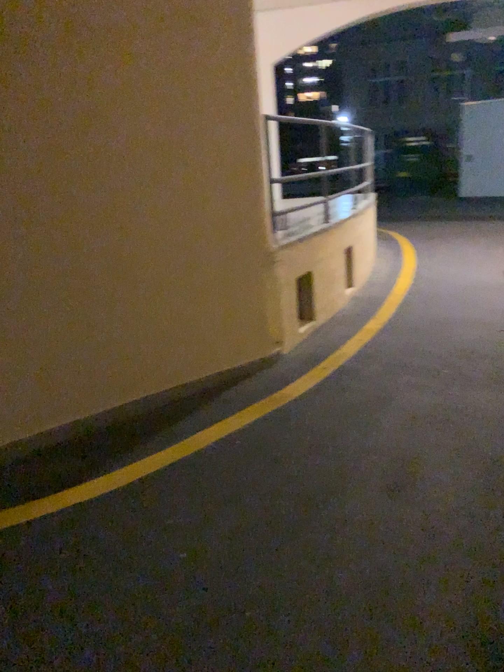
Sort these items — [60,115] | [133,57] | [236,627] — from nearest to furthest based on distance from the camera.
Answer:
1. [236,627]
2. [60,115]
3. [133,57]

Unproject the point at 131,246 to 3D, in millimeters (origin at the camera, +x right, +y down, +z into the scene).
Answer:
(-739, -506, 3447)

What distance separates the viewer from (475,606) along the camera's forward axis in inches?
72.6

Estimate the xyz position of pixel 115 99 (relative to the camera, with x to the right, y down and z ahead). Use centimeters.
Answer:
(-78, -131, 320)

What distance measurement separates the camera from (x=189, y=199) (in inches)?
145

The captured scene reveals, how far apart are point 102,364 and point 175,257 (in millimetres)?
849

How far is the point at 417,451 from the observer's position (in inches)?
110

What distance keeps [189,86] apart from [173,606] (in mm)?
2961

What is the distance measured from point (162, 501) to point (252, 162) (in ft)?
8.14

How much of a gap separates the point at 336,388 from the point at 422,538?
5.05 ft

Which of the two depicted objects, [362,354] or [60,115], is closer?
[60,115]

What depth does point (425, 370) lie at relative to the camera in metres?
3.81

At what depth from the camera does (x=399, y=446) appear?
113 inches

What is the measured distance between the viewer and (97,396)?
3471 millimetres

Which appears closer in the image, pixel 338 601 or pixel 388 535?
pixel 338 601

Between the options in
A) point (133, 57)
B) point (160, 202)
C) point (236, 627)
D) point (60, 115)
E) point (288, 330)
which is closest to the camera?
point (236, 627)

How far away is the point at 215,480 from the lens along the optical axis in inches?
107

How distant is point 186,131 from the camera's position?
358 cm

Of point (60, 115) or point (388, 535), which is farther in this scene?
point (60, 115)

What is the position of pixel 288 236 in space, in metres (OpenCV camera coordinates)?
(0.34, -0.82, 4.95)

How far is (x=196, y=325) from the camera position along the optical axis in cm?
390

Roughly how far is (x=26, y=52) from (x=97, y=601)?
2.60 m

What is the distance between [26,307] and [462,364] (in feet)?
9.25
